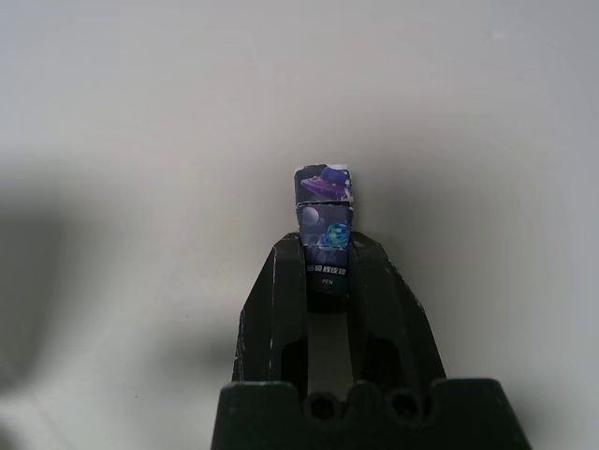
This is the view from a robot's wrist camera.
Where along the depth axis is the small dark cylinder at 324,235, counting from the camera, in centimeters? Answer in a sentence.
The small dark cylinder at 324,235 appears at a camera distance of 10.9 cm.
Is the spot at 290,321 less than 20 cm out from the lens? Write 1 for yes and 0 for no.
1
Range to the spot at 74,377, in centimeters? Answer in a sentence.
The spot at 74,377 sits 11.2 cm from the camera.
Work out how far the spot at 46,258 is from the camera's viewpoint. Give it in centimeters. Answer in a sentence.
The camera sees the spot at 46,258 at a depth of 12.1 cm.
what is the distance from camera to the spot at 391,108 minus the distance to the spot at 32,332
Give it in centimeters. Answer in a sentence.
The range offset of the spot at 391,108 beyond the spot at 32,332 is 2.0 cm.
What's the depth to the spot at 226,281, in centimeters? Answer in a sentence.
The image puts the spot at 226,281 at a depth of 12.0 cm.
what depth is the spot at 576,401 at
Give it in centimeters. Answer in a sentence.
The scene depth at the spot at 576,401 is 11.3 cm.
